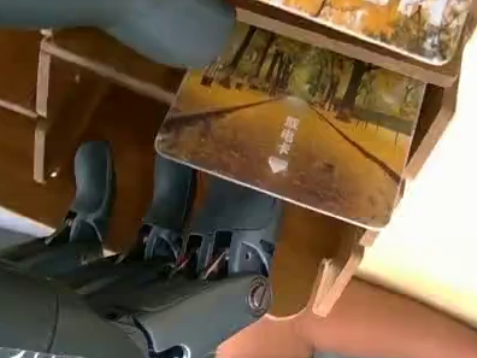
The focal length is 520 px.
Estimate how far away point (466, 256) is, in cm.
36.8
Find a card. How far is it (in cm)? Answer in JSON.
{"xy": [289, 118], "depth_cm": 12.6}
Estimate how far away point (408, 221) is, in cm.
35.7
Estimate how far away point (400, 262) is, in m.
0.408
